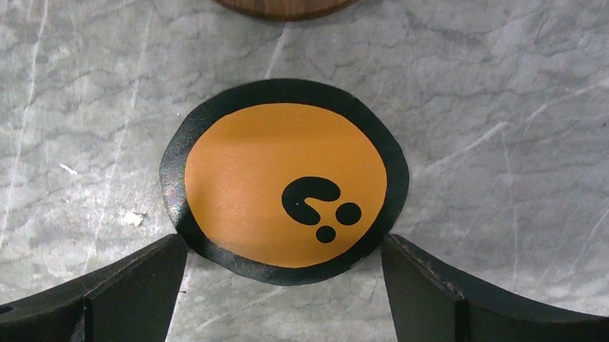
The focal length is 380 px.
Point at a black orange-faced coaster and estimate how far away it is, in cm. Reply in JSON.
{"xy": [284, 168], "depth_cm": 13.9}
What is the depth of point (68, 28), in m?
0.12
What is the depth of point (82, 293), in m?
0.09
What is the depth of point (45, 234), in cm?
15.3
